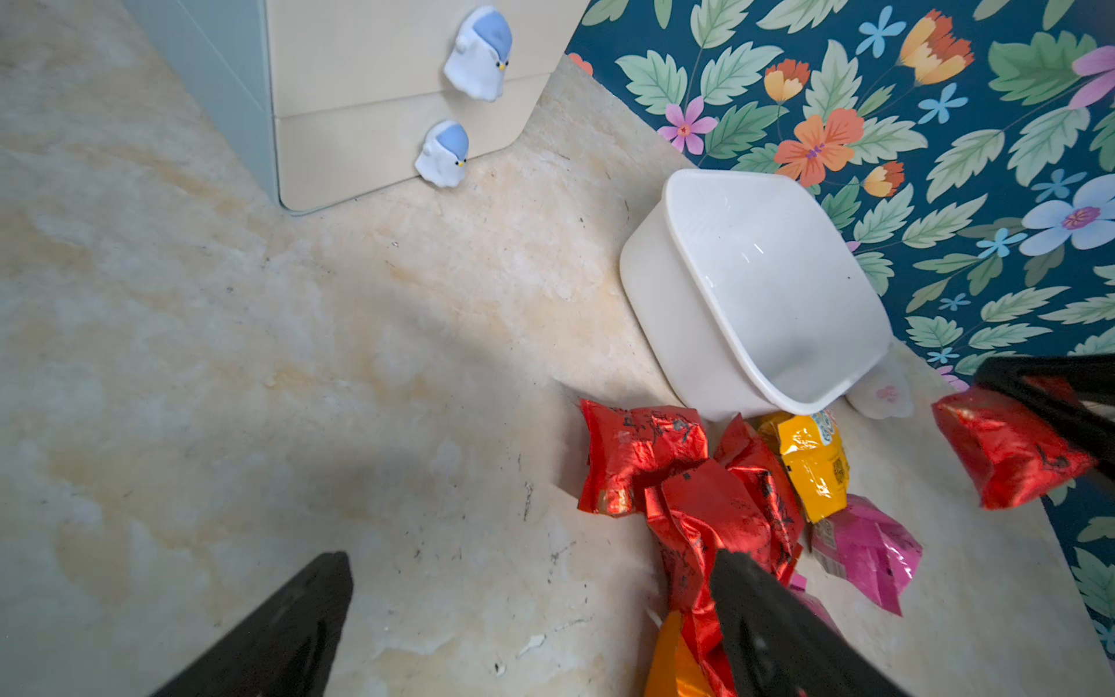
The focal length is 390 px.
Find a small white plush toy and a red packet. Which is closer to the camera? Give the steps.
Small white plush toy: pixel (482, 49), depth: about 16.7 cm
Red packet: pixel (644, 444), depth: about 19.6 cm
Depths: 16.7 < 19.6
Answer: small white plush toy
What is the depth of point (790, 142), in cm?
42.0
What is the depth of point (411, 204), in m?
0.226
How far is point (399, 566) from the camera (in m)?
0.156
